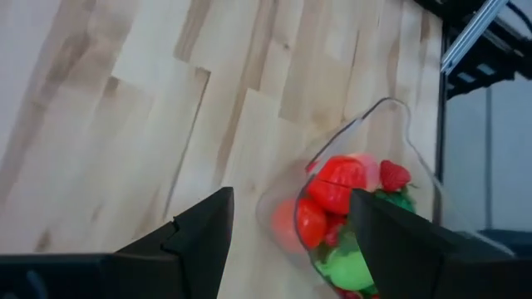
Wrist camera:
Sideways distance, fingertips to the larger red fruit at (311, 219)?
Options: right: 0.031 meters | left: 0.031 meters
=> right: 0.031 meters
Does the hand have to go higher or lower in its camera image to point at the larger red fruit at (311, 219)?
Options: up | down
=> down
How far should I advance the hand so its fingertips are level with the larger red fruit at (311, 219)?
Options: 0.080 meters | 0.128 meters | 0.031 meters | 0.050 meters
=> 0.128 meters
